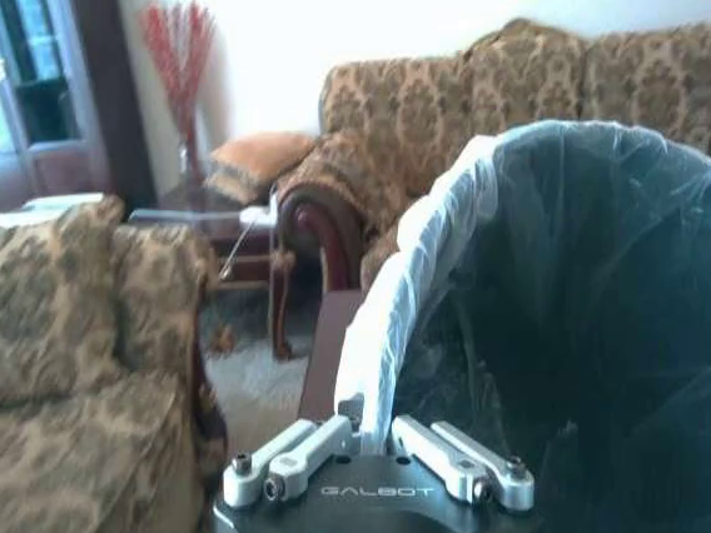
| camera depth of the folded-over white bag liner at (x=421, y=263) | 19 cm |
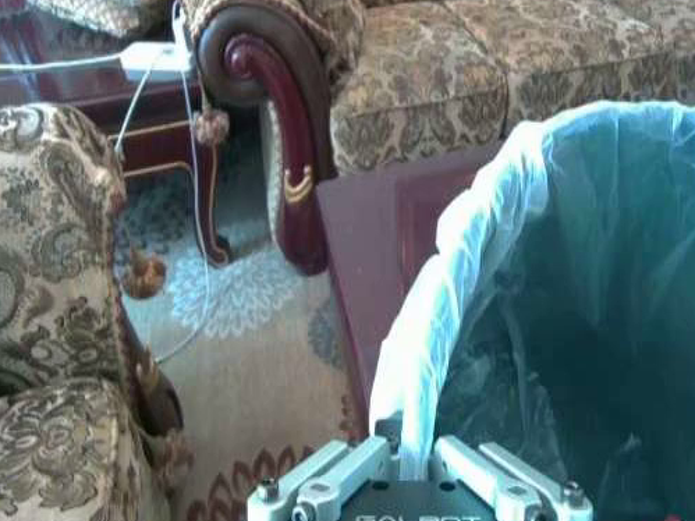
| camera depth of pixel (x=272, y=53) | 115 cm |
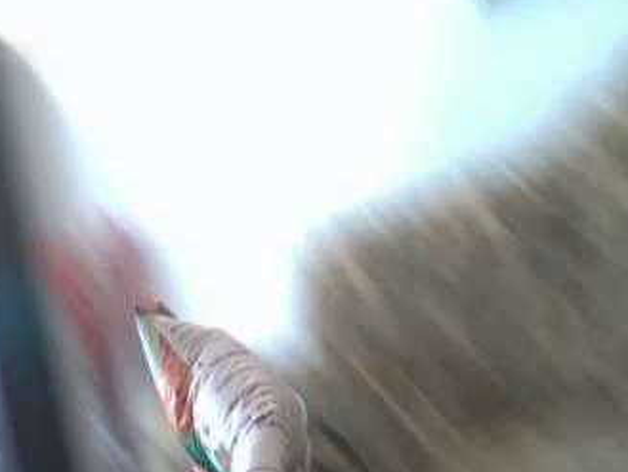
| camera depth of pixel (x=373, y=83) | 137 cm |
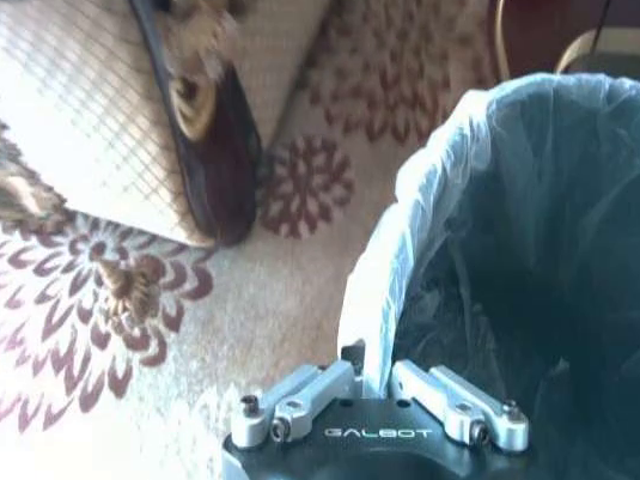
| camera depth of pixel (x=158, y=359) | 68 cm |
